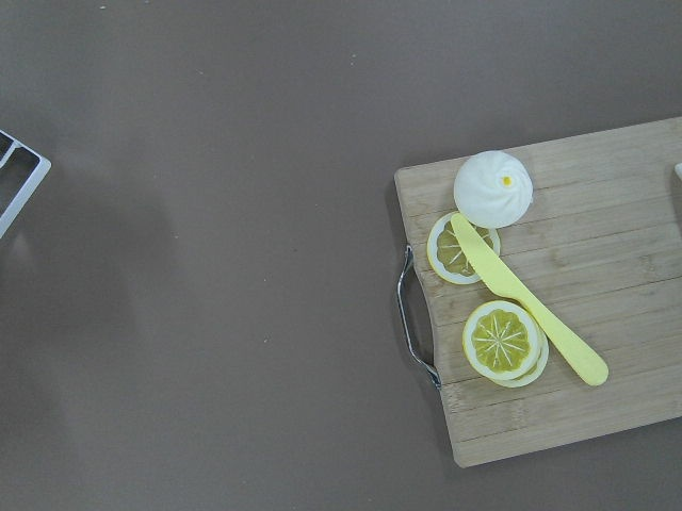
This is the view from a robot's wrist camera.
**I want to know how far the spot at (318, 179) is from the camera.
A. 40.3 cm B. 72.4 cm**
A

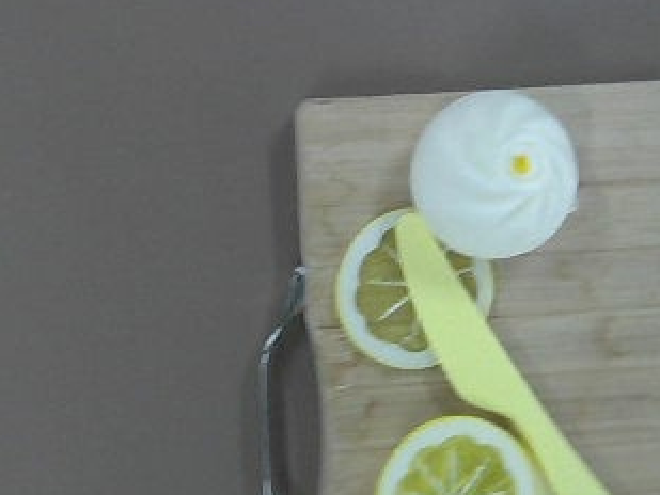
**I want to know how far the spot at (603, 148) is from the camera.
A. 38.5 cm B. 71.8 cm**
A

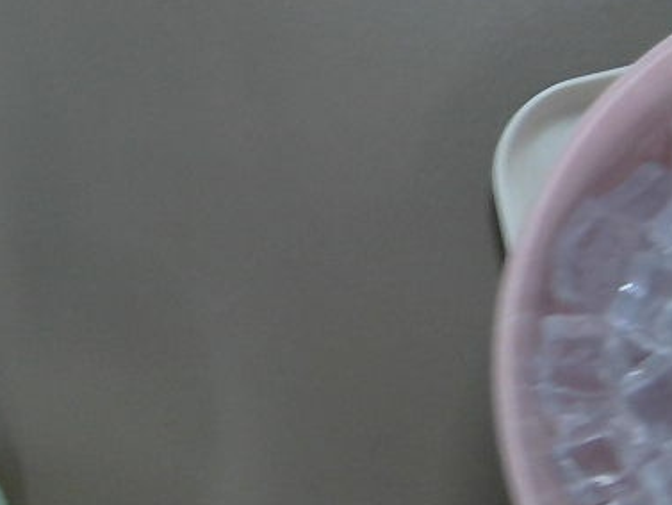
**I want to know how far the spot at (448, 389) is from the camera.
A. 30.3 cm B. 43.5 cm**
A

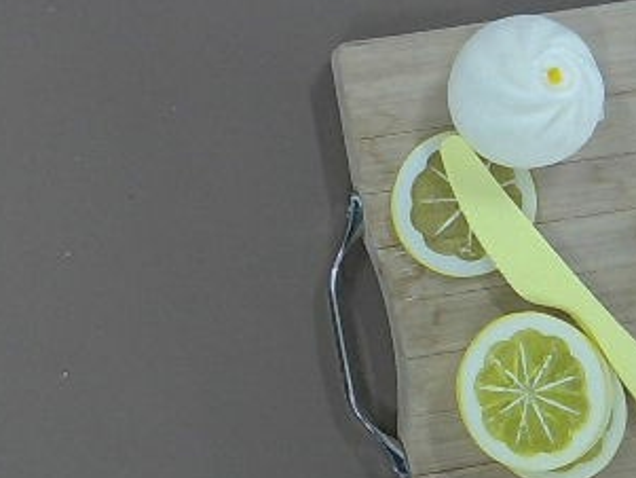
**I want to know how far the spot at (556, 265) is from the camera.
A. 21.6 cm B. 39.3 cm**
B

